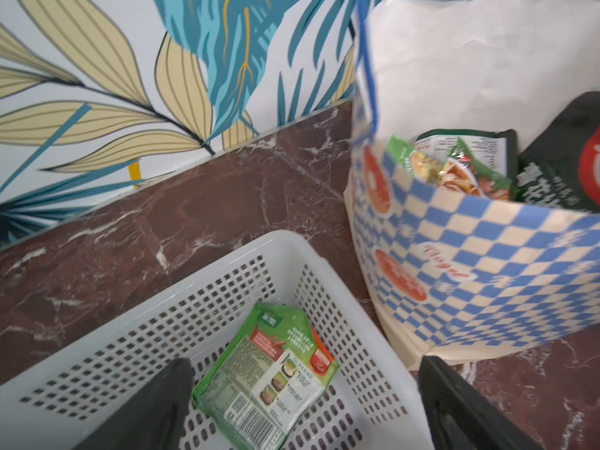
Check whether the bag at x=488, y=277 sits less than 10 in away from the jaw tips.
yes
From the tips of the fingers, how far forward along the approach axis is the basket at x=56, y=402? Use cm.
8.4
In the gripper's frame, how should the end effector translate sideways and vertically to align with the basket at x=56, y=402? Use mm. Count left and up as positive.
(243, -169)
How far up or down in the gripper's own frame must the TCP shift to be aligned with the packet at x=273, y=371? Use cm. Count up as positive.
-20.2
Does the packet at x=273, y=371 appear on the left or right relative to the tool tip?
left
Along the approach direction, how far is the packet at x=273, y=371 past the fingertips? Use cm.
13.7
